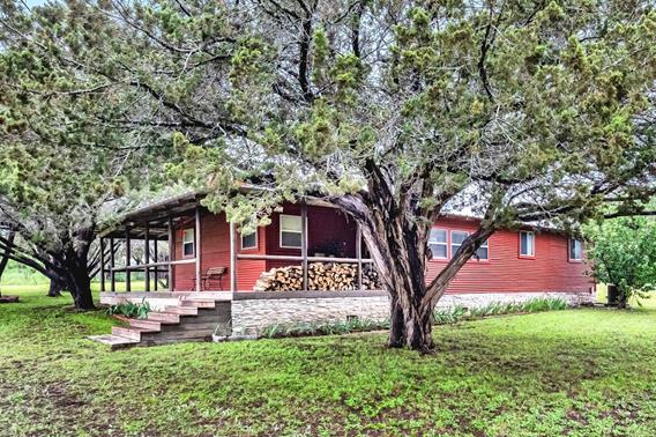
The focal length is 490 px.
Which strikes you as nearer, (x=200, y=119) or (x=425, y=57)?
(x=425, y=57)

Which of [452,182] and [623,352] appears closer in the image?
[452,182]

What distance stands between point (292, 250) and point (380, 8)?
27.2ft

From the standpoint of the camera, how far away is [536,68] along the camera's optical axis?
4615 millimetres

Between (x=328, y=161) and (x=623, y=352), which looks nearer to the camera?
(x=328, y=161)

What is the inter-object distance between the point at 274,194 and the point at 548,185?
3.57 meters

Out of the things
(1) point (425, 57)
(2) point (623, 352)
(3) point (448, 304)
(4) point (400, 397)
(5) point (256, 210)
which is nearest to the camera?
(1) point (425, 57)

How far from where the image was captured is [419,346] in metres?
8.30

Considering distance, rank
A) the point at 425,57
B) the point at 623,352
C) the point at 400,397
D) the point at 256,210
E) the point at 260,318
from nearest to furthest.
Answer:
1. the point at 425,57
2. the point at 400,397
3. the point at 256,210
4. the point at 623,352
5. the point at 260,318

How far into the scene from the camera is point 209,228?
1466 centimetres

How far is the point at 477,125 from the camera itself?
5405 millimetres

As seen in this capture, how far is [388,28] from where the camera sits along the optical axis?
599 centimetres

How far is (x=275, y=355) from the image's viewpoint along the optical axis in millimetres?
8326

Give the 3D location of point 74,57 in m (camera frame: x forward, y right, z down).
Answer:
(6.28, -2.81, -1.76)

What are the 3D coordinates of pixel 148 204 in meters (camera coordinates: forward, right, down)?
(13.35, -4.48, -0.25)

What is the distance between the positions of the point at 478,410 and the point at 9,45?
6.92 meters

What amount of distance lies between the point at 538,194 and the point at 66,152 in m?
6.25

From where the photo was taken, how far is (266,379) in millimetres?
6576

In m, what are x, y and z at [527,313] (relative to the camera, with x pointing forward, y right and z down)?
(15.49, 6.77, 3.24)

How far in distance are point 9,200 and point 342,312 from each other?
903cm

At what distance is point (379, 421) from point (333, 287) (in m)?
7.95

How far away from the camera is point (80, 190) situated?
25.7 feet

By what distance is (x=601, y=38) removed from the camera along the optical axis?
5.36m
